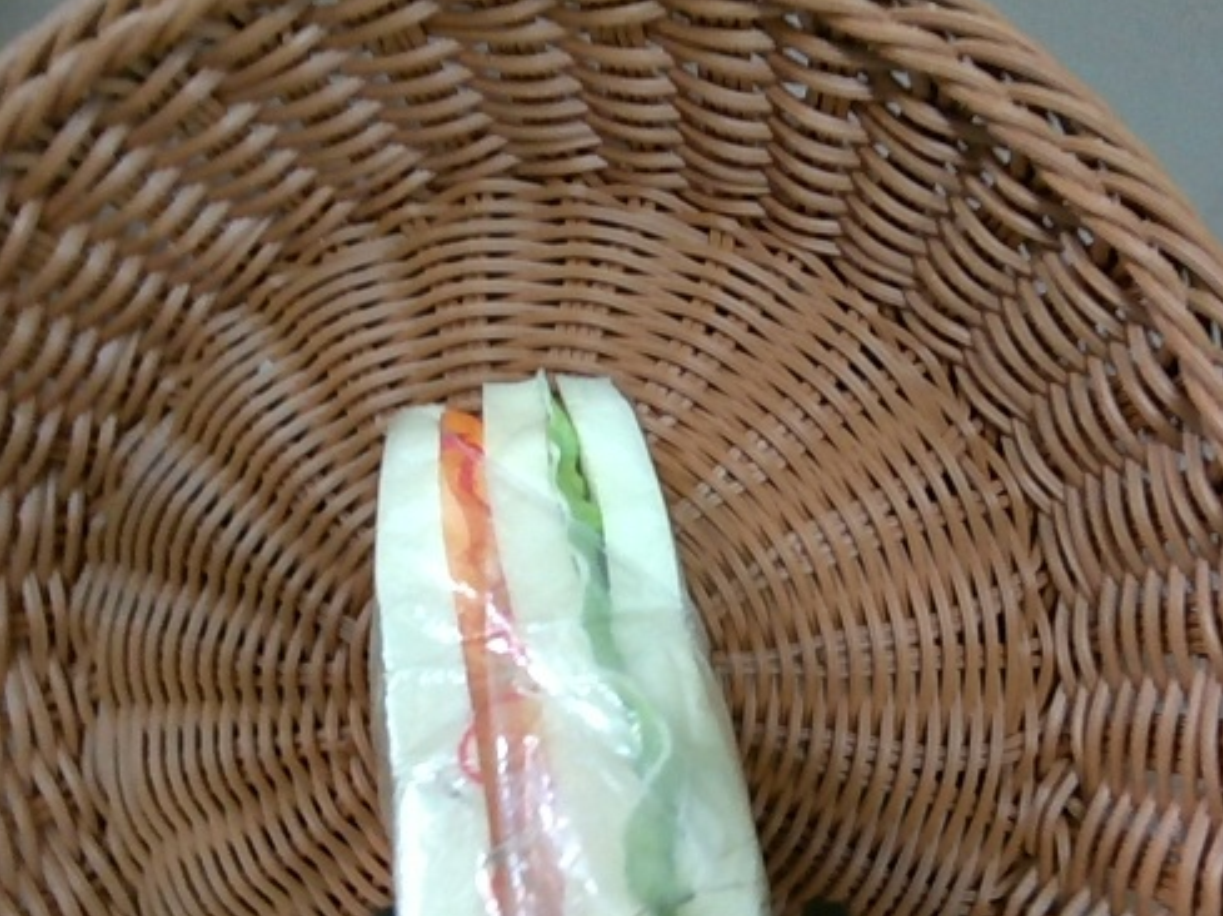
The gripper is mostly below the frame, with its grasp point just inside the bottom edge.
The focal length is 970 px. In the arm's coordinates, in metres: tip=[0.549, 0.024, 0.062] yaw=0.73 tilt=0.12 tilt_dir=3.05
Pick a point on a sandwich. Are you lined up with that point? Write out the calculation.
Sandwich: pixel (556, 774)
Spot straight below the gripper: (603, 898)
Error right in the picture ≈ -0.002 m
Error up in the picture ≈ 0.030 m
Picture right, in the arm's axes = (cos(yaw), sin(yaw)) = (cos(0.73), sin(0.73)) = (0.745, 0.667)
Picture up, in the arm's axes = (-sin(yaw), cos(yaw)) = (-0.667, 0.745)
Move = error right * picture right + error up * picture up = -0.002 * (0.745, 0.667) + 0.030 * (-0.667, 0.745) = (-0.021, 0.021) m
Target = tip + move = (0.549, 0.024) + (-0.021, 0.021) = (0.528, 0.045) m
Distance to move = sqrt((-0.021)^2 + 0.021^2) = 0.030 m
Lined up (within 0.02 m)? 0.030 >= 0.02, so no
